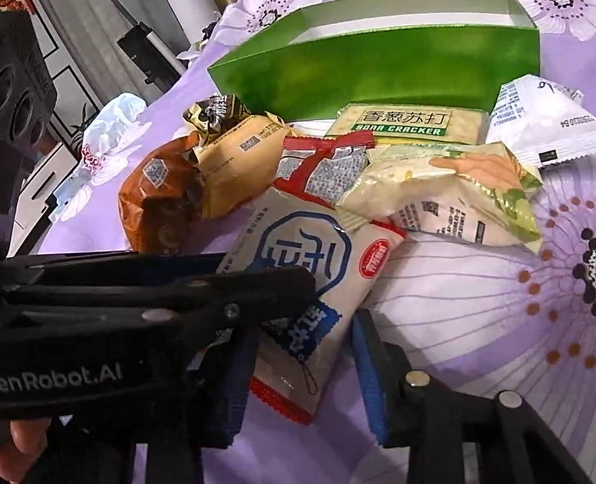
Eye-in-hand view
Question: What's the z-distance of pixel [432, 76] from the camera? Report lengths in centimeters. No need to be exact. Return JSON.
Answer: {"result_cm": 17}

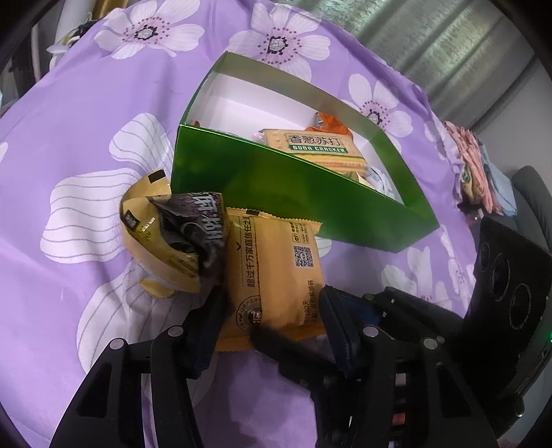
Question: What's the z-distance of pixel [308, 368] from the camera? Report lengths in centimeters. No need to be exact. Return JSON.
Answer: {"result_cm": 8}

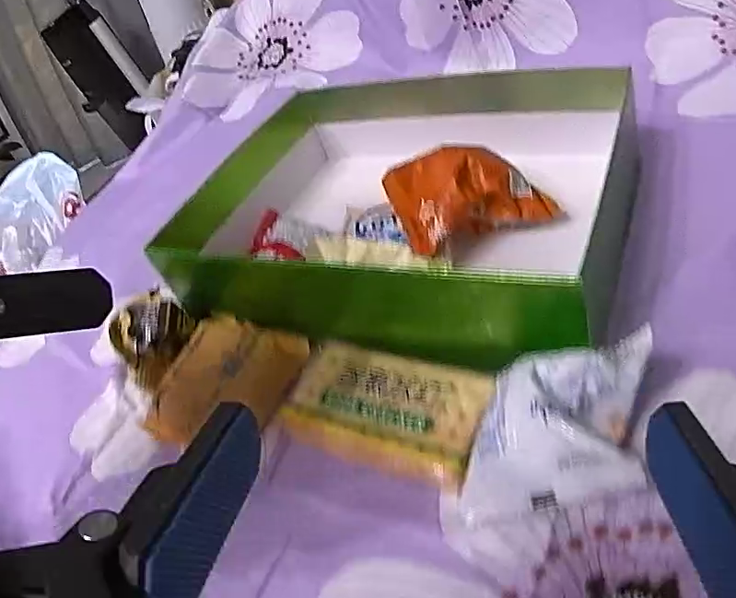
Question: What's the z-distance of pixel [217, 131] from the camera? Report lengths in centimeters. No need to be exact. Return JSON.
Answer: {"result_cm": 62}

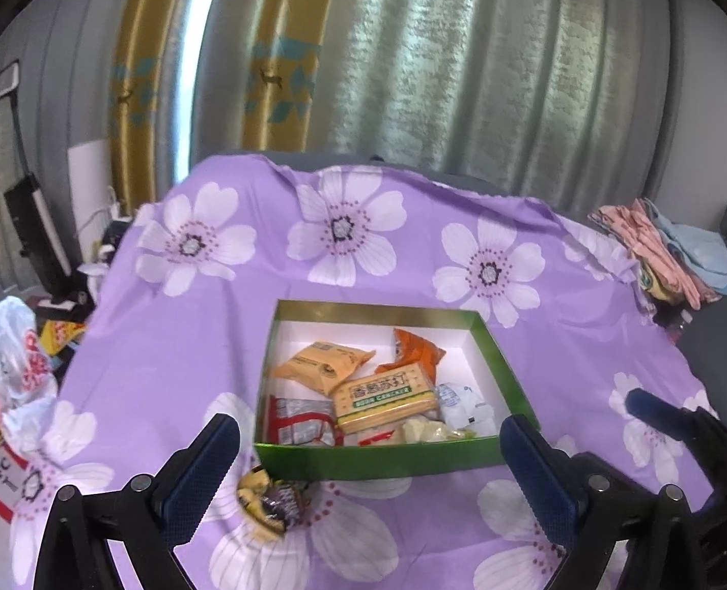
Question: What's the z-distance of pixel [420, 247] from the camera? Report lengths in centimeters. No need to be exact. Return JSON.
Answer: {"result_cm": 58}

